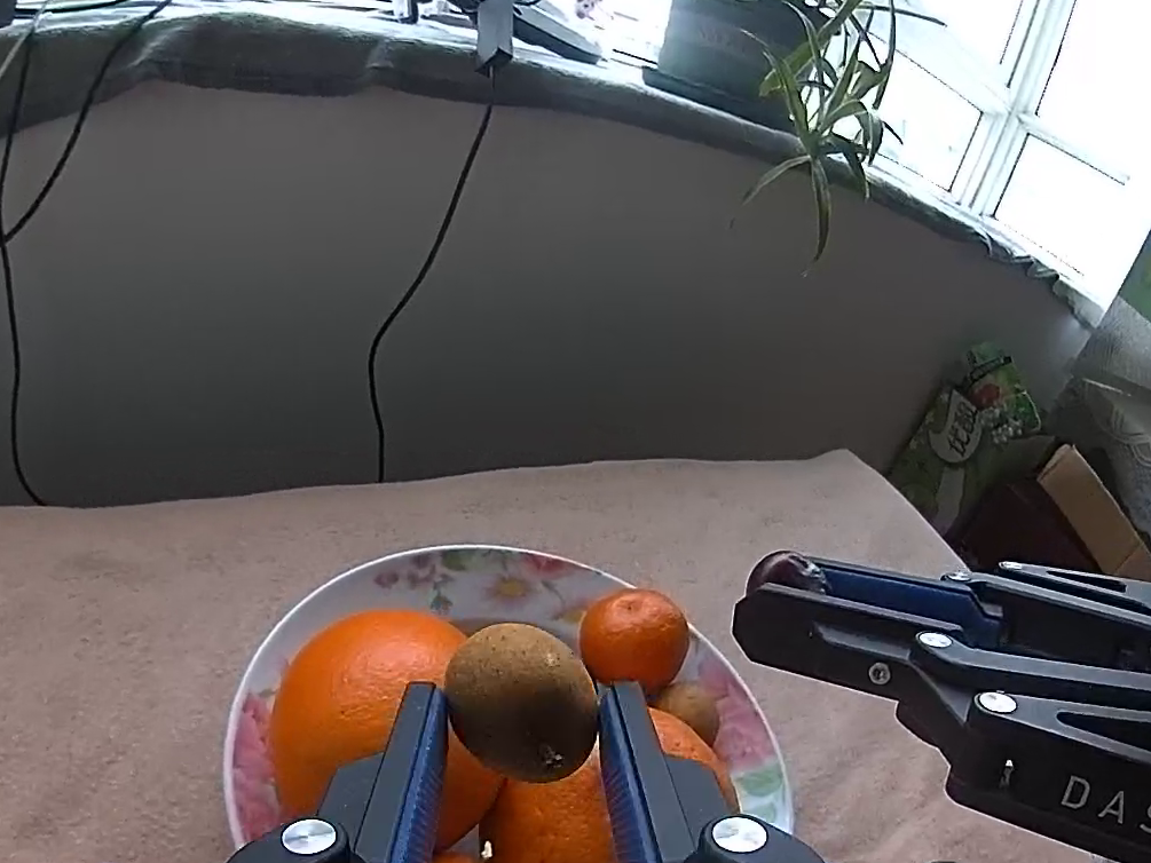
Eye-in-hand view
(1) Point to the windowsill plant. (Use 'absent' if it's out of view.)
Solution: [779, 7]
(2) open gripper how much for the brown kiwi seen at [521, 701]? Tell me briefly. (Use 'absent' if it's out of view.)
Solution: About 25 millimeters.
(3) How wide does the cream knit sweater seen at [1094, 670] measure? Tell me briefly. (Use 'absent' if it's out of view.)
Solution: absent
